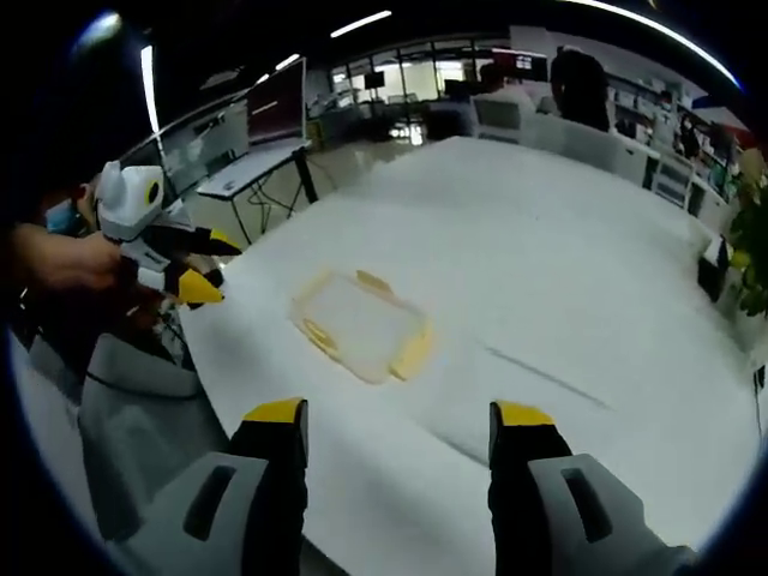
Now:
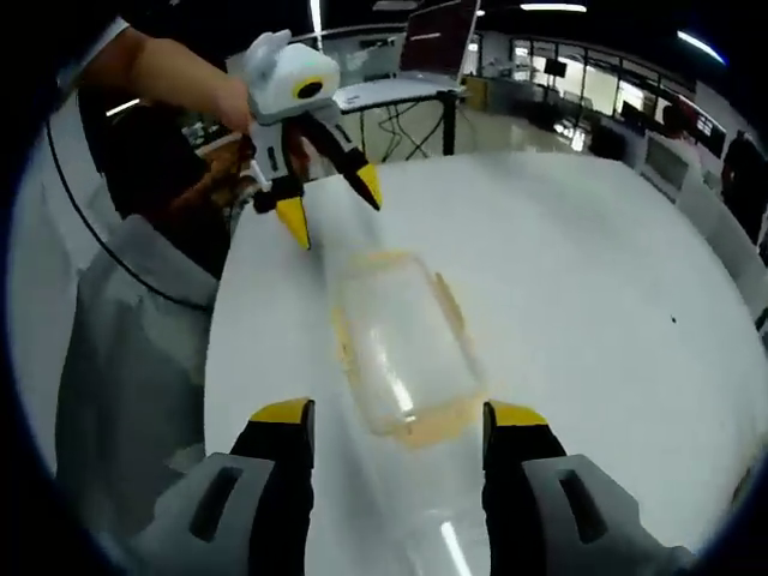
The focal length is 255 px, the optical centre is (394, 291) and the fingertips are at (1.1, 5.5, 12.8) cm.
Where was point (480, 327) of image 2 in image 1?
[402, 289]
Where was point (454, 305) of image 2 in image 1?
[378, 283]
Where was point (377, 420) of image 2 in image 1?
[369, 374]
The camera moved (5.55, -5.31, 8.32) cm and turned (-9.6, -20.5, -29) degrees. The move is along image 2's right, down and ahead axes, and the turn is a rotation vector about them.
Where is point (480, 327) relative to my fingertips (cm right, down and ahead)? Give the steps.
Same point in image 1: (402, 289)
Lens distortion: small
With the camera's turn undone = (402, 289) rotated by (9.6, 20.5, 29) degrees = (507, 274)
Disparity in y = 274 - 327 = -53 px
Pixels from centre = 274 - 291 = -17 px
Depth = (focal length * move down - pixels from centre * move ahead) / disparity = (255 * (-5.31) - (-17) * 8.32) / (-53) = (-1354.05 - (-141.44)) / (-53) = -1212.61 / (-53) = 22.9 cm
Right of the camera ~ 8.1 cm
Down from the camera ~ 3.3 cm
Offset = (right, down, depth) - fingertips = (8.1, 3.3, 22.9) - (1.1, 5.5, 12.8) = (7.0, -2.2, 10.1) cm
Would the fingertips close on that exact spot? no
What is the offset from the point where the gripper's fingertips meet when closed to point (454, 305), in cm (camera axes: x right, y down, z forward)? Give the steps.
Same point in image 1: (378, 283)
Lens distortion: small
With the camera's turn undone = (378, 283) rotated by (9.6, 20.5, 29) degrees = (486, 256)
Disparity in y = 256 - 305 = -49 px
Pixels from centre = 256 - 291 = -35 px
Depth = (focal length * move down - pixels from centre * move ahead) / disparity = (255 * (-5.31) - (-35) * 8.32) / (-49) = (-1354.05 - (-291.2)) / (-49) = -1062.85 / (-49) = 21.7 cm
Right of the camera = (x - centre x) * depth / focal length = (454 - 394) * 21.7 / 255 = 5.1 cm
Down from the camera = (y - centre y) * depth / focal length = (305 - 291) * 21.7 / 255 = 1.2 cm
Offset = (right, down, depth) - fingertips = (5.1, 1.2, 21.7) - (1.1, 5.5, 12.8) = (4.0, -4.3, 8.9) cm
Would the fingertips close on that exact spot? no
